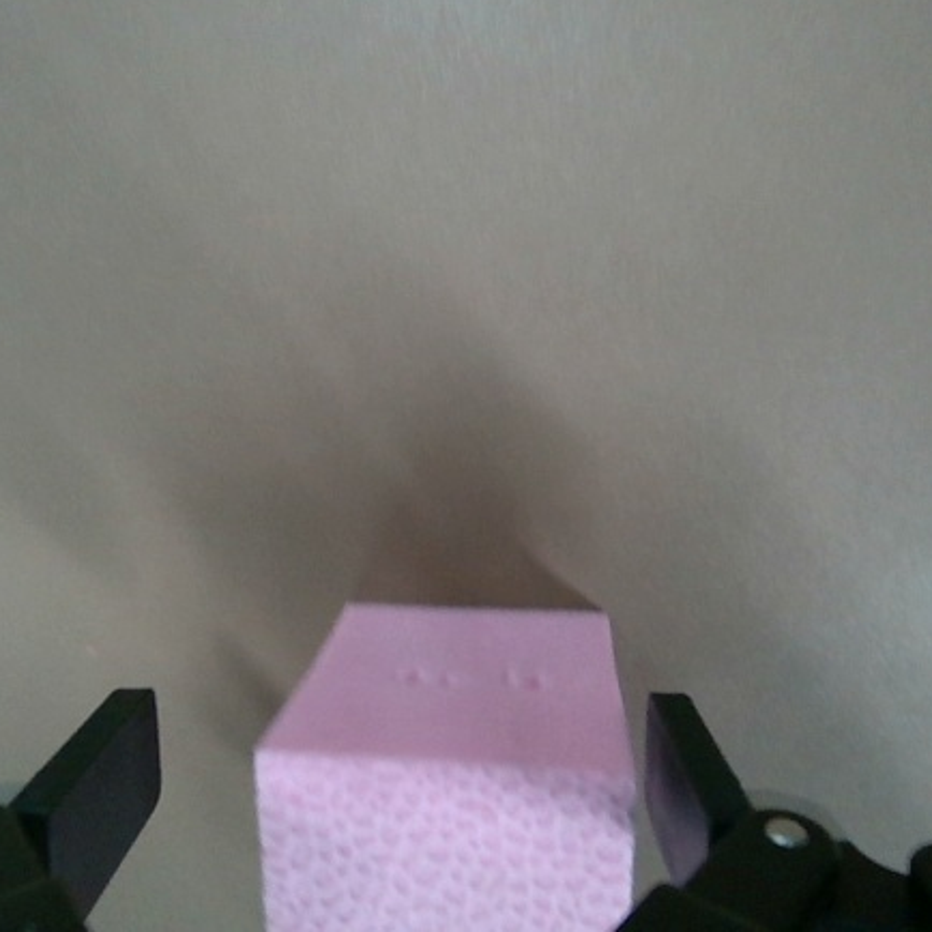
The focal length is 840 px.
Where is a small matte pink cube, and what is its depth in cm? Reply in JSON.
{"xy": [443, 769], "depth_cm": 12.9}
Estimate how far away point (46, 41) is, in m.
0.171
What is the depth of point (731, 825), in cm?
11.3
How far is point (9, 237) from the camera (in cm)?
18.0
